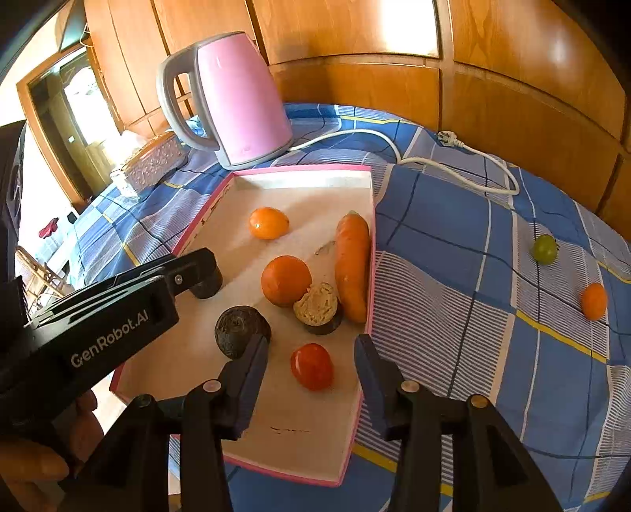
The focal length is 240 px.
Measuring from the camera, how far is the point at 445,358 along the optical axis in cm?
14.9

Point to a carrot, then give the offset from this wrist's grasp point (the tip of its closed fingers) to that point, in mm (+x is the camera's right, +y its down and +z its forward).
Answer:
(353, 268), offset (31, -41, 51)

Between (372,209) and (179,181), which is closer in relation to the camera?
(372,209)

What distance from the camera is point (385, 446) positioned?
120 mm

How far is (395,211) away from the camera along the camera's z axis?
0.816 feet

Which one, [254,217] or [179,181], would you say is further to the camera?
[179,181]

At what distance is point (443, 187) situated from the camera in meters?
0.25

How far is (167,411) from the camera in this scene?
0.06 meters

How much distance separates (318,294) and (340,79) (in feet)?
1.45

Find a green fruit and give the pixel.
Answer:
(545, 248)

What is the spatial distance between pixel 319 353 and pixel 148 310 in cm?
10.5

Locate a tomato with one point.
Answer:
(312, 366)

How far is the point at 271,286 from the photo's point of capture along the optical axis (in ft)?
0.57

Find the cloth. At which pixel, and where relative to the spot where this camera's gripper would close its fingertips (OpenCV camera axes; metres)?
(454,295), offset (0.120, -0.018, 0.050)

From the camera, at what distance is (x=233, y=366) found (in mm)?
86

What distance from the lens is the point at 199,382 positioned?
161 mm

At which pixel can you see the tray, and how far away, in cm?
[300, 169], 27.7 cm

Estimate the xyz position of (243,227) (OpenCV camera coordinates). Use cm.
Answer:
(-7.5, -5.3, 26.4)

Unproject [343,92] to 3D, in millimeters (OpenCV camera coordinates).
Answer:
(66, -362, 381)

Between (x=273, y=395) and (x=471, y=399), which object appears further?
(x=273, y=395)

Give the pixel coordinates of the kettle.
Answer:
[237, 99]

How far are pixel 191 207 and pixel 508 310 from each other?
0.41 meters

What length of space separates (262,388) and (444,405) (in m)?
0.12
